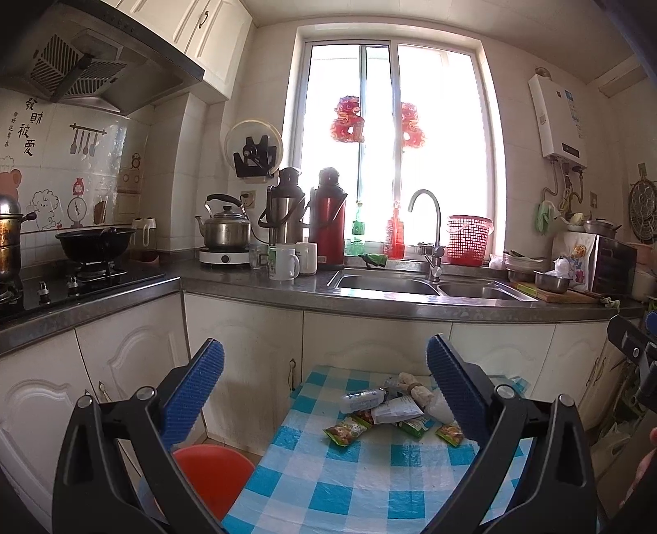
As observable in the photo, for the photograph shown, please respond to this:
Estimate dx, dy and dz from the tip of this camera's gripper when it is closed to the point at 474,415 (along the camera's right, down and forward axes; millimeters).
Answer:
(52, 16, -65)

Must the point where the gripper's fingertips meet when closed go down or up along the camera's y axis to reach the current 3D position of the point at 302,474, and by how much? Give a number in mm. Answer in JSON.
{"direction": "down", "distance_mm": 287}

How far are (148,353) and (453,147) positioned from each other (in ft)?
5.295

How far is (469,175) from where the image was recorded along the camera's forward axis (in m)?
1.127

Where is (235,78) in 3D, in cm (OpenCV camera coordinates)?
(-48.0, -102.6, 100.8)

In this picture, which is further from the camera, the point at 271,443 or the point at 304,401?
the point at 304,401

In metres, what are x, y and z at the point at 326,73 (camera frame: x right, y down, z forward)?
(0.012, -1.171, 1.182)

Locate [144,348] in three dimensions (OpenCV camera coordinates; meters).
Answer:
(-0.519, 0.229, 0.566)

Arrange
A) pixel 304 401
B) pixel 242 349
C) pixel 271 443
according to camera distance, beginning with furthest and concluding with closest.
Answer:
pixel 242 349 > pixel 304 401 > pixel 271 443

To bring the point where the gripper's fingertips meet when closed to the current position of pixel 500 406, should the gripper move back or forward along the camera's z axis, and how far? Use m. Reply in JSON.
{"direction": "back", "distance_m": 0.073}

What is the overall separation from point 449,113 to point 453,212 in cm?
58.1

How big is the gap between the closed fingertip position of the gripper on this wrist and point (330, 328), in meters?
0.543

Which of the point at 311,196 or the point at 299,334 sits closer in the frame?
the point at 299,334

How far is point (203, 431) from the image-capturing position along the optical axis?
822 millimetres

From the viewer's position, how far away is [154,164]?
0.927 metres

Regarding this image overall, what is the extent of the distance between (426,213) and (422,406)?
37.63 inches

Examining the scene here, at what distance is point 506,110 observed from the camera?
0.885 meters

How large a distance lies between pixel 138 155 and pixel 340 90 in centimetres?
114.8

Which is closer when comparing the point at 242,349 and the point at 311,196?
the point at 242,349

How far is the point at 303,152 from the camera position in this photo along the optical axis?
4.128 ft

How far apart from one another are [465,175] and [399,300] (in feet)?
3.198

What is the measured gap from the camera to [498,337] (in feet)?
1.899

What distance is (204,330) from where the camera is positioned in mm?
738

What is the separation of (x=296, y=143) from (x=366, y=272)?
2.610 ft

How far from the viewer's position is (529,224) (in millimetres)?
956

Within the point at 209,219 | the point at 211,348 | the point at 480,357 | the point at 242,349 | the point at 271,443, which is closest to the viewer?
the point at 211,348

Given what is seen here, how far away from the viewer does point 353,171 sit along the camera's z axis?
48.66 inches
